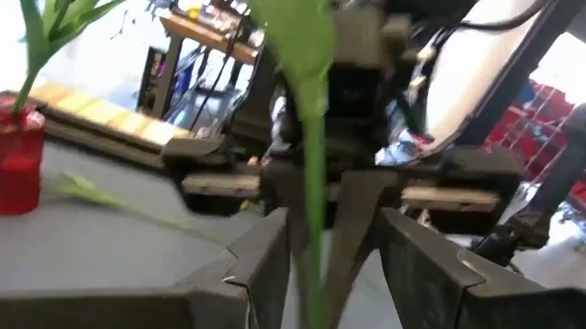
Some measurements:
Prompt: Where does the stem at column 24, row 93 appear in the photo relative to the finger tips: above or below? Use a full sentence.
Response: The stem at column 24, row 93 appears above the finger tips in the photo.

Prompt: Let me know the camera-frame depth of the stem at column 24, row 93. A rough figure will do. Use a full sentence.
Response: Relative to the camera, the stem at column 24, row 93 sits at a depth of 13 inches.

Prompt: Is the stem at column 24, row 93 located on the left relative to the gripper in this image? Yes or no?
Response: Yes.

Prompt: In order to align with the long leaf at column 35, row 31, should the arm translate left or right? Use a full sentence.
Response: To bring the tool in line with the long leaf at column 35, row 31, nudge it left.

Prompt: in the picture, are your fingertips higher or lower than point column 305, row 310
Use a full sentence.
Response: In the picture, the fingertips appear higher than point column 305, row 310.

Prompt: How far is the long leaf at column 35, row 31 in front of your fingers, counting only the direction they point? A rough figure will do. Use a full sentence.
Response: The forward distance from the fingertips along the approach axis to the long leaf at column 35, row 31 is 8 inches.

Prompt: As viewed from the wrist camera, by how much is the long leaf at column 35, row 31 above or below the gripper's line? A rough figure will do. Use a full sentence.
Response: Looking through the wrist camera, the vertical separation between the gripper's forward line and the long leaf at column 35, row 31 is 3 inches up.

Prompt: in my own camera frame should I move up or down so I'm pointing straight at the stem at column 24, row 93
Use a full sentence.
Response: In the camera picture, the jaws need to travel toward the stem at column 24, row 93 by going up.

